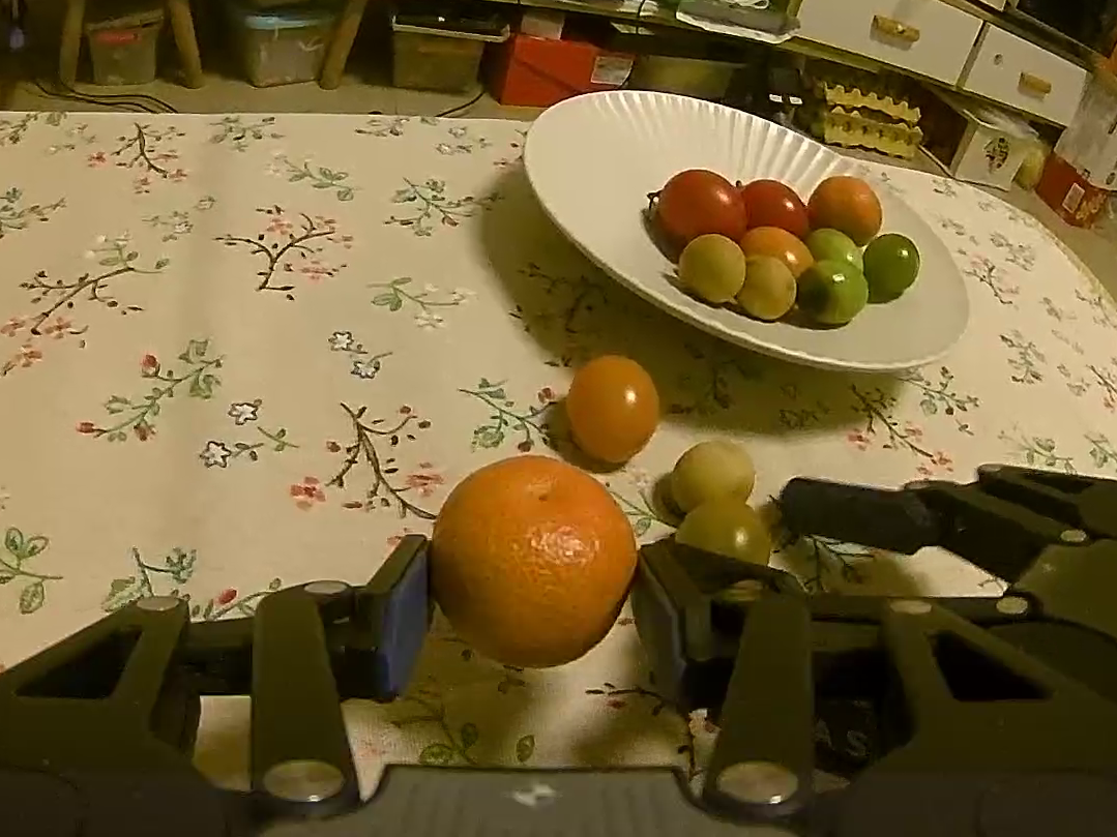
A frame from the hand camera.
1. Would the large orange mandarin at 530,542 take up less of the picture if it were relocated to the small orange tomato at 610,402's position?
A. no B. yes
B
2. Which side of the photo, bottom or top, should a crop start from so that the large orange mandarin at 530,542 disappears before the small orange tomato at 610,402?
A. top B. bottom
B
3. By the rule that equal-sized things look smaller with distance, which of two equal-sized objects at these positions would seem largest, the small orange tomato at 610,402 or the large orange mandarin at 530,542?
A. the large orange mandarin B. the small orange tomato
A
